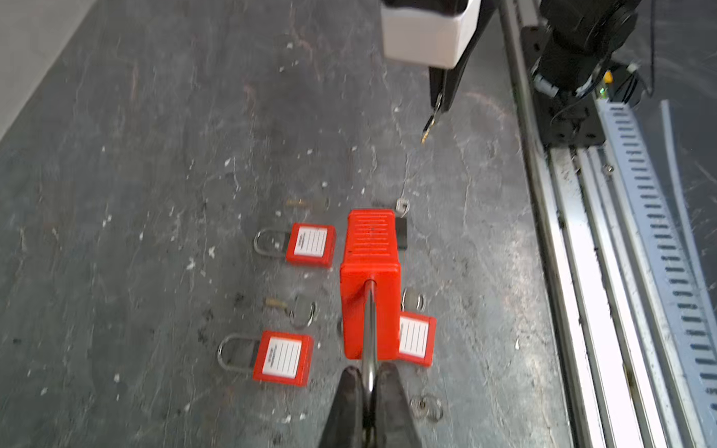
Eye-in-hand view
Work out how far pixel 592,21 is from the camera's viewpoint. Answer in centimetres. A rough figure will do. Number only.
31
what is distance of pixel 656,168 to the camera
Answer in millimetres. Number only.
373
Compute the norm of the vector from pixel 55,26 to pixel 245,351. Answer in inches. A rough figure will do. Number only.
24
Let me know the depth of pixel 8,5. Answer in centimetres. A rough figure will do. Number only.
50
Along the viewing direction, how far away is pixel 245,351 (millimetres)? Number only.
346
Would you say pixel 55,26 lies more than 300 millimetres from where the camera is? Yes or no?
Yes.
